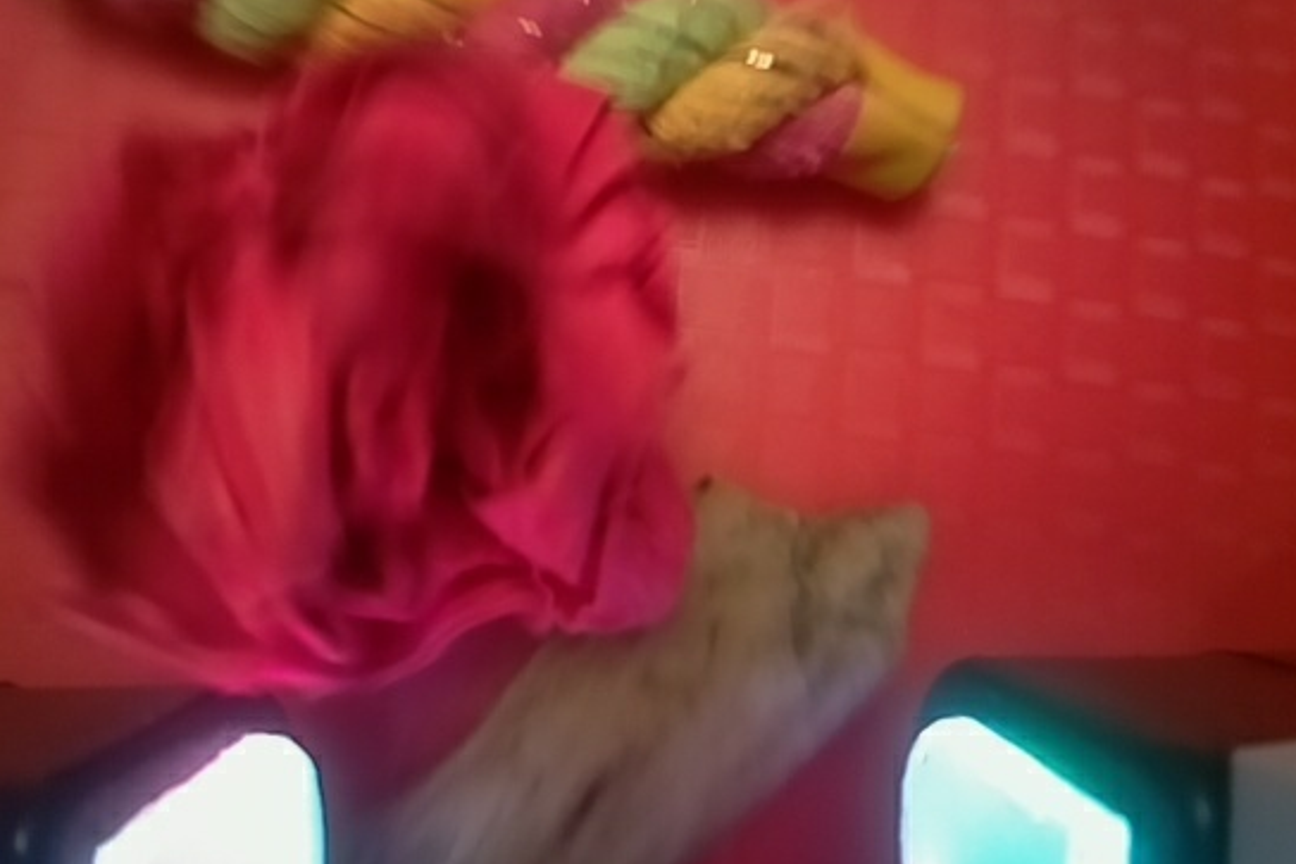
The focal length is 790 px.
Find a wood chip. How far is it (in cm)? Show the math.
Position in the image: (630, 729)
Endpoints: (554, 643), (729, 825)
Apparent size = sqrt((729 - 554)**2 + (825 - 643)**2) = 252 px
Actual size ~ 2.3 cm
Depth = focal length * actual size / apparent size = 790 * 2.3 / 252 = 7.2 cm
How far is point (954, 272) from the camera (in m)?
0.082
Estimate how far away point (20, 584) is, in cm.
8.0
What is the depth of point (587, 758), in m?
0.068
